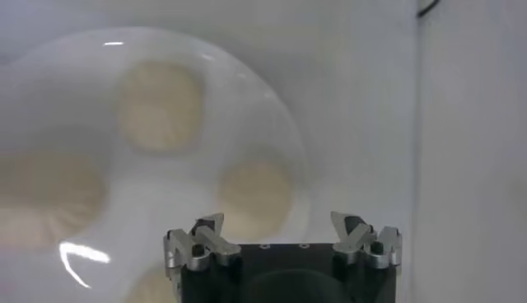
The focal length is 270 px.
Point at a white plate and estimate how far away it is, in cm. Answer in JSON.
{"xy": [58, 110], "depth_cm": 23.9}
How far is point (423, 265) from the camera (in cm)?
37.7
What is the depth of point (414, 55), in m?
0.403
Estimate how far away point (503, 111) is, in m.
0.299
